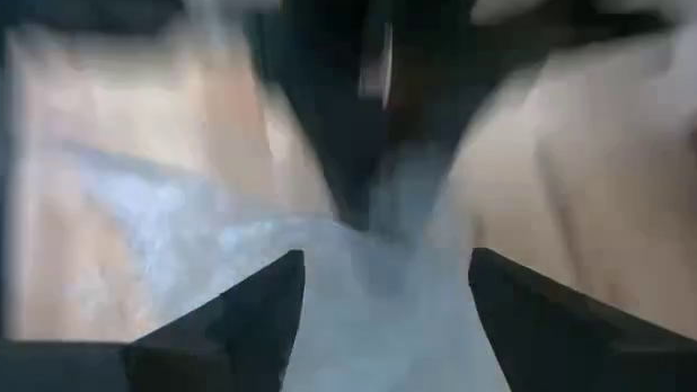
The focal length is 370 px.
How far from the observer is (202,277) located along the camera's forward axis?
0.739ft

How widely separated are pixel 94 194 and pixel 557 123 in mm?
307

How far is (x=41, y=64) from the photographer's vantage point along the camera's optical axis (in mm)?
259

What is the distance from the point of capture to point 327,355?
0.699 ft

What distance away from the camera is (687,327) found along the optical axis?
8.09 inches

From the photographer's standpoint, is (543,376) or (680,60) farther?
(680,60)

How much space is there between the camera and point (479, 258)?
0.100 meters

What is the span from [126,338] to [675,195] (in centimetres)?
34.8

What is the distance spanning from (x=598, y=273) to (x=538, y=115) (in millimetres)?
105

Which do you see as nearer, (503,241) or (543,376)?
(543,376)

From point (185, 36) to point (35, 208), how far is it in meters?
0.152

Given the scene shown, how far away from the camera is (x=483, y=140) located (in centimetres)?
23.6

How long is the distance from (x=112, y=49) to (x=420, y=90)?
261mm

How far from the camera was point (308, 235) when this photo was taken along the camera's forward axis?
22.8 centimetres

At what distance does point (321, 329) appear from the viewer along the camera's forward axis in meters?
0.216

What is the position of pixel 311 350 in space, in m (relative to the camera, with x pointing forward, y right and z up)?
(0.214, -0.022, -0.091)

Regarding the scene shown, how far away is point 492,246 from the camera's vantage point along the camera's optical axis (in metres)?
0.222

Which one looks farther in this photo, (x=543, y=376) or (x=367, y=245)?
(x=367, y=245)

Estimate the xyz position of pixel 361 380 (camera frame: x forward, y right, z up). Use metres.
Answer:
(0.209, 0.008, -0.107)

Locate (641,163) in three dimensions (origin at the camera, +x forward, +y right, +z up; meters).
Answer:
(0.229, 0.186, 0.020)

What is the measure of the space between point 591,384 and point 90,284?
263 millimetres
